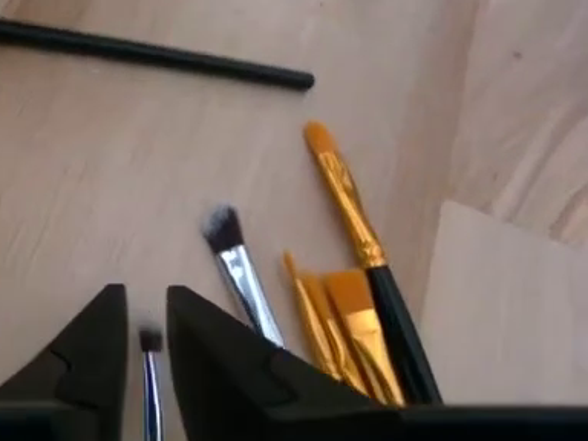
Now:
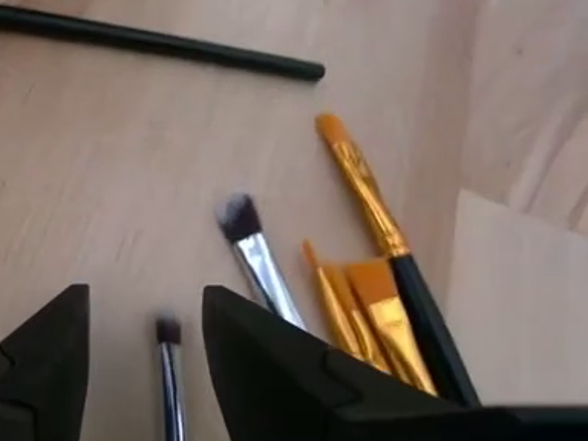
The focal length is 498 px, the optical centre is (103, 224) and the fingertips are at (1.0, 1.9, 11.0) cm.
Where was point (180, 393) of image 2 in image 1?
[159, 397]
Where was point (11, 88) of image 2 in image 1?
[7, 101]
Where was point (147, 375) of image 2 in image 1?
[132, 380]
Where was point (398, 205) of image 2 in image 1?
[379, 217]
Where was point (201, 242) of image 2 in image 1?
[187, 253]
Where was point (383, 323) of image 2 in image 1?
[357, 333]
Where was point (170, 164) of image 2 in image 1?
[159, 176]
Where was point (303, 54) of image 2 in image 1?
[295, 63]
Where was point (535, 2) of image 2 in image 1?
[536, 2]
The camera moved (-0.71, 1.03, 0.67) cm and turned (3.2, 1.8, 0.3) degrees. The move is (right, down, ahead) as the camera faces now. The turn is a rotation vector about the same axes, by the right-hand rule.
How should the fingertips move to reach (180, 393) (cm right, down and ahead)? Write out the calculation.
Same point in image 1: (159, 397)
Lens distortion: small
Corrected for the turn = (159, 397) rotated by (-3.2, -1.8, -0.3) degrees = (145, 428)
Disparity in x = 145 − 180 = -35 px
Pixels from centre = 145 − 103 = 42 px
Depth = (focal length × move right − pixels from centre × move ahead) ÷ disparity = (498 × (-0.71) − 42 × 0.67) ÷ (-35) = (-353.58 − 28.14) ÷ (-35) = -381.72 ÷ (-35) = 10.9 cm
Right of the camera = (x − centre x) × depth ÷ focal length = (180 − 103) × 10.9 ÷ 498 = 1.7 cm
Down from the camera = (y − centre y) × depth ÷ focal length = (393 − 224) × 10.9 ÷ 498 = 3.7 cm
From the fingertips = (right, down, depth) − fingertips = (1.7, 3.7, 10.9) − (1.0, 1.9, 11.0) = (0.7, 1.8, -0.1) cm
Between the fingers? maybe
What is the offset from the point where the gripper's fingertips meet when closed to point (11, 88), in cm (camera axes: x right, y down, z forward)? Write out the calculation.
Same point in image 1: (7, 101)
Lens distortion: small
Corrected for the turn = (7, 101) rotated by (-3.2, -1.8, -0.3) degrees = (-9, 130)
Disparity in y = 130 − 88 = 42 px
Pixels from centre = 130 − 224 = -94 px
Depth = (focal length × move down − pixels from centre × move ahead) ÷ disparity = (498 × 1.03 − (-94) × 0.67) ÷ 42 = (512.94 − (-62.98)) ÷ 42 = 575.92 ÷ 42 = 13.7 cm
Right of the camera = (x − centre x) × depth ÷ focal length = (11 − 103) × 13.7 ÷ 498 = -2.5 cm
Down from the camera = (y − centre y) × depth ÷ focal length = (88 − 224) × 13.7 ÷ 498 = -3.7 cm
From the fingertips = (right, down, depth) − fingertips = (-2.5, -3.7, 13.7) − (1.0, 1.9, 11.0) = (-3.5, -5.6, 2.7) cm
Between the fingers? no
